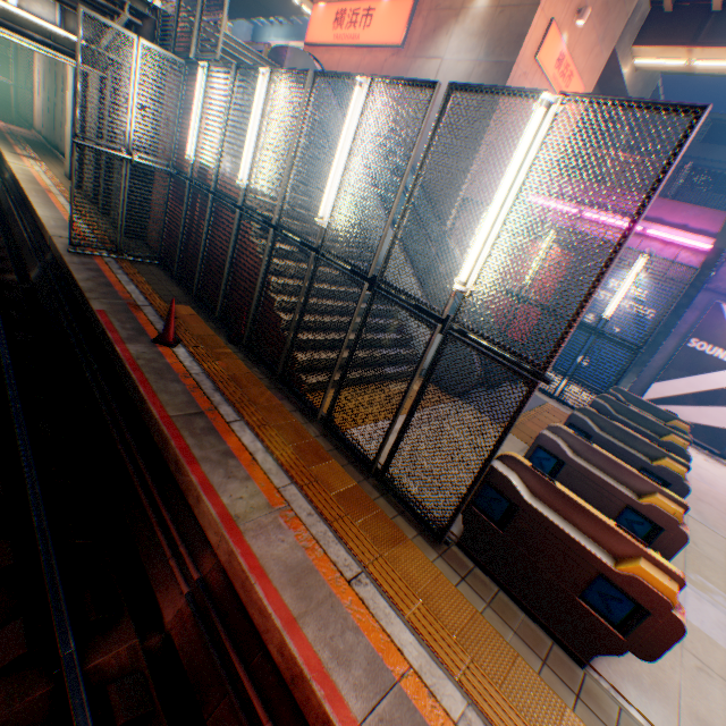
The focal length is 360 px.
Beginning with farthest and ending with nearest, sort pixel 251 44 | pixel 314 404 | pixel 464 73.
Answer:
pixel 251 44
pixel 464 73
pixel 314 404

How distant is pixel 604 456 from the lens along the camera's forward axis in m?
5.40

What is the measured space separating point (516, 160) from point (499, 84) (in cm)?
1170

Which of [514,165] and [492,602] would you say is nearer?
[514,165]

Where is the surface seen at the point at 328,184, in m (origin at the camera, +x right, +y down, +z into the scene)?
(-0.50, -2.60, 5.29)

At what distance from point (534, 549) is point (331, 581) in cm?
226

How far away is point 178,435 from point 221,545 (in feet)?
5.37

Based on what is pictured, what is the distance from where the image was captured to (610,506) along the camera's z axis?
17.1 feet

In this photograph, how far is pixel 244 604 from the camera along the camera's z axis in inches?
143

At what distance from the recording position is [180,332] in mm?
7152

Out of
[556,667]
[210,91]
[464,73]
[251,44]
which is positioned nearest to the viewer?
[556,667]

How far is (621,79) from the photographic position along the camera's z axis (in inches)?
704

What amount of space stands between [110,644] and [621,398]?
11.7 meters

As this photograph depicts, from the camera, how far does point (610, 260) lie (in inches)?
126

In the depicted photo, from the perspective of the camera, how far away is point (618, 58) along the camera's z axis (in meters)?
16.6

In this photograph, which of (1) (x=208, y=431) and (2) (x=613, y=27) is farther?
(2) (x=613, y=27)

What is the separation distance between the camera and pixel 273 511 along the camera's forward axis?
420cm

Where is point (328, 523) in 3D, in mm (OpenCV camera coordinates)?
(-410, 1900, 4297)

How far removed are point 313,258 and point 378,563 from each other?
442cm

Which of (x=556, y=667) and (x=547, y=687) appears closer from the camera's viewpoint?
(x=547, y=687)

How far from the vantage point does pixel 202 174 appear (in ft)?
28.8

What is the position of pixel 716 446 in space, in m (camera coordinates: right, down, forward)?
(11.73, 2.77, 12.05)

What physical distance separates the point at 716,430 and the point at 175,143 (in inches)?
723
